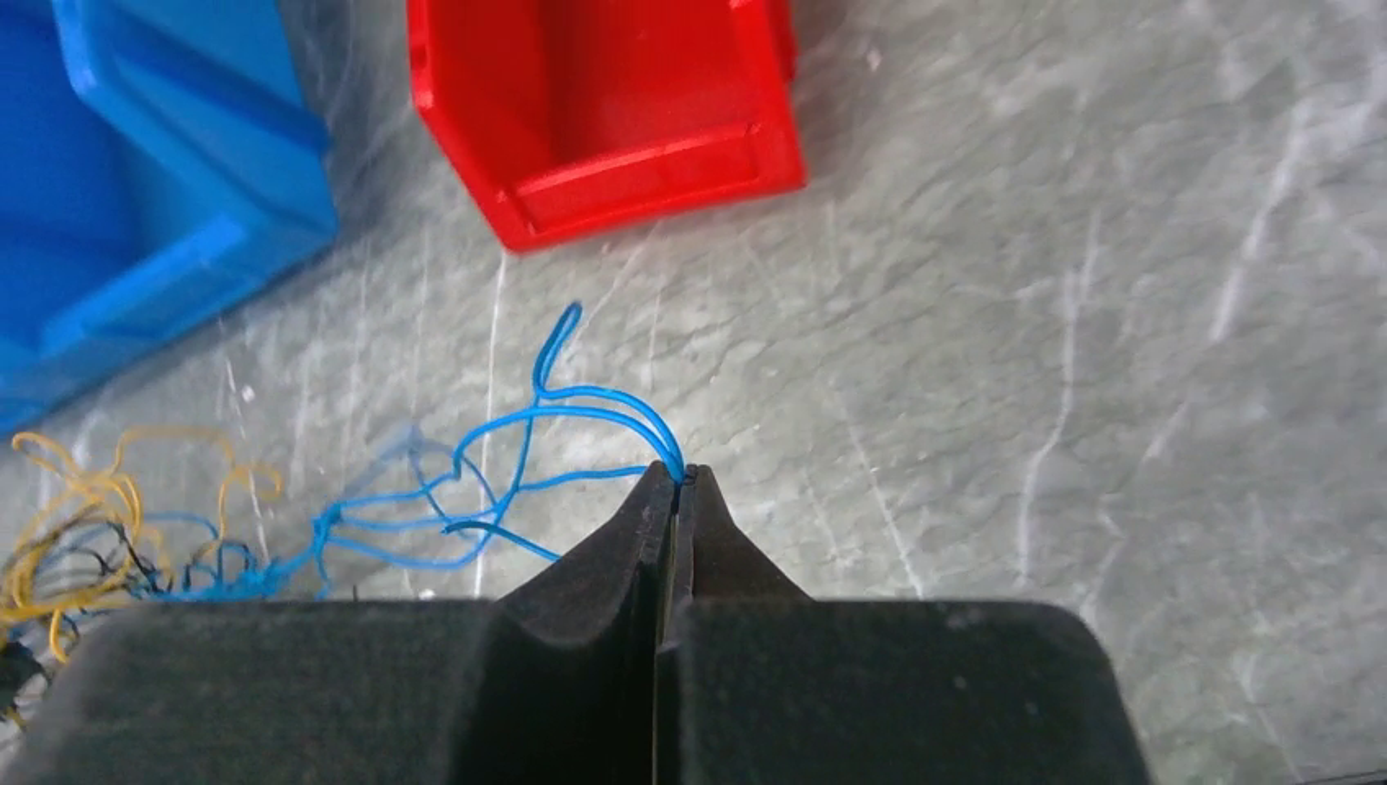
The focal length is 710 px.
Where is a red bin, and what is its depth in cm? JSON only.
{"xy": [604, 105], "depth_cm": 30.2}
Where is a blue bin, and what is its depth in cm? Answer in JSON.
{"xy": [166, 197], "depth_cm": 37.4}
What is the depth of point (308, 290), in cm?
34.5
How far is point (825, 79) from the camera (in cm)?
27.8
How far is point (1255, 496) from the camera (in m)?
0.227
